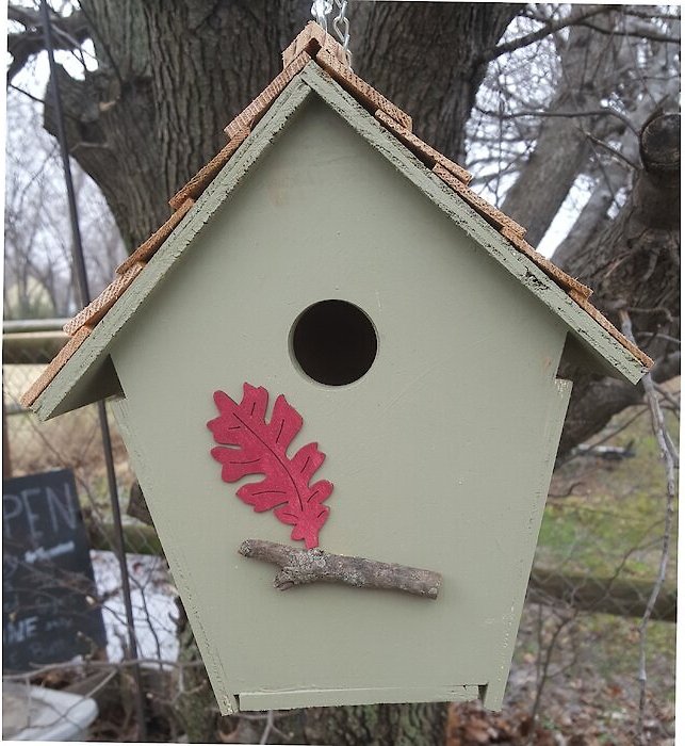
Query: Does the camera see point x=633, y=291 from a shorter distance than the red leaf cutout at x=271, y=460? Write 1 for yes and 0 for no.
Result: 0
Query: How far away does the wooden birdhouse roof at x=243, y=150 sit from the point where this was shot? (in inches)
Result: Depth: 15.1 in.
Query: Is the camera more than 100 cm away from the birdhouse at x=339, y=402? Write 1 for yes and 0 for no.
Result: 0
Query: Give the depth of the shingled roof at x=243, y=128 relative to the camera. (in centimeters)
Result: Roughly 38.8 cm from the viewpoint.
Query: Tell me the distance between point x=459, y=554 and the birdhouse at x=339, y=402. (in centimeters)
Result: ~8.3 cm
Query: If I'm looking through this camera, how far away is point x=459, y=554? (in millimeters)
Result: 423 mm or so.
